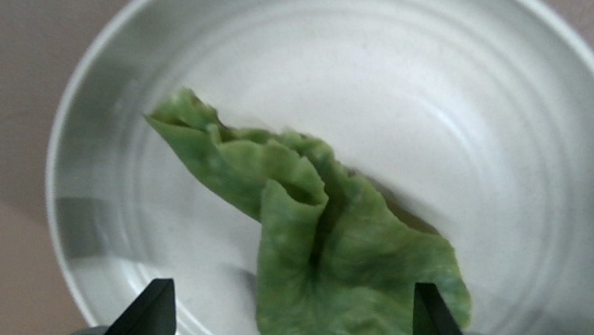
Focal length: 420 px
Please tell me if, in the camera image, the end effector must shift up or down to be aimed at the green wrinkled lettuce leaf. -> up
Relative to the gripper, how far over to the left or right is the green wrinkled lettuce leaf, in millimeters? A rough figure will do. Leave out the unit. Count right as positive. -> +17
